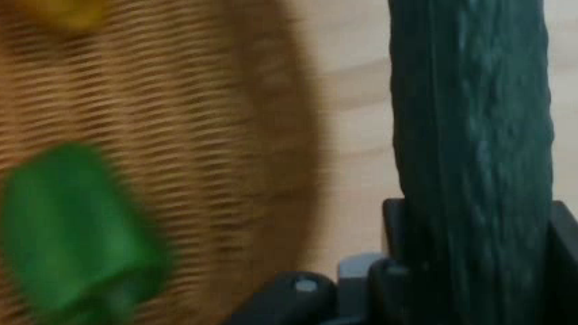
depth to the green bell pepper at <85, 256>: 14.7 inches.
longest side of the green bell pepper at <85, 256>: 3.6 inches.
